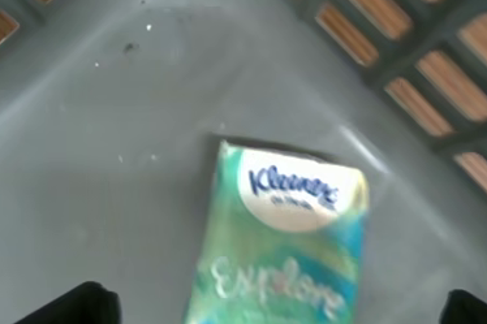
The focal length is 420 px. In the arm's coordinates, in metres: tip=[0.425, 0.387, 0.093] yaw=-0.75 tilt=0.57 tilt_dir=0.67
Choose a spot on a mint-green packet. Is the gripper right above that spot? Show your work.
Mint-green packet: at (264, 215)
Going straight down, the gripper lands at: (260, 276)
Gap right in the image: about 0.001 m
Gap up in the image: about 0.019 m
Image right, in the arm's axes = (cos(yaw), sin(yaw)) = (cos(-0.75), sin(-0.75)) = (0.732, -0.682)
Image up, in the arm's axes = (-sin(yaw), cos(yaw)) = (0.682, 0.732)
Move = gap right * image right + gap up * image up = 0.001 * (0.732, -0.682) + 0.019 * (0.682, 0.732) = (0.014, 0.013) m
New position = tip + move = (0.425, 0.387) + (0.014, 0.013) = (0.439, 0.400) m
Length of the move = sqrt(0.014^2 + 0.013^2) = 0.019 m
Lined up (within 0.02 m)? 0.019 < 0.02, so yes
